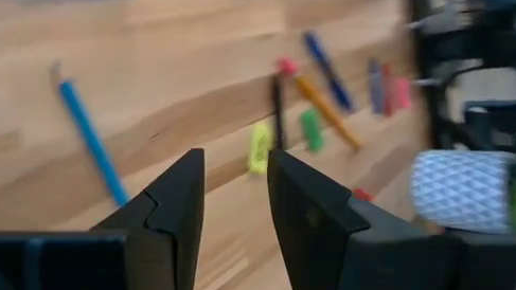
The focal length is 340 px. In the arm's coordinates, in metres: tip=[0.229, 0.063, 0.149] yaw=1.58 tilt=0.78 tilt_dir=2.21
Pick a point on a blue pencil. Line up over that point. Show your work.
Blue pencil: pixel (90, 142)
Spot straight below the gripper: (72, 149)
Gap right in the picture ≈ 0.011 m
Gap up in the picture ≈ 0.005 m
Picture right, in the arm's axes = (cos(yaw), sin(yaw)) = (cos(1.58), sin(1.58)) = (-0.009, 1.000)
Picture up, in the arm's axes = (-sin(yaw), cos(yaw)) = (-1.000, -0.009)
Move = gap right × picture right + gap up × picture up = 0.011 × (-0.009, 1.000) + 0.005 × (-1.000, -0.009) = (-0.005, 0.011) m
Goal = tip + move = (0.229, 0.063) + (-0.005, 0.011) = (0.224, 0.074) m
Distance to move = √((-0.005)² + 0.011²) = 0.012 m
Lined up to begin with (within 0.02 m)? 0.012 < 0.02, so yes
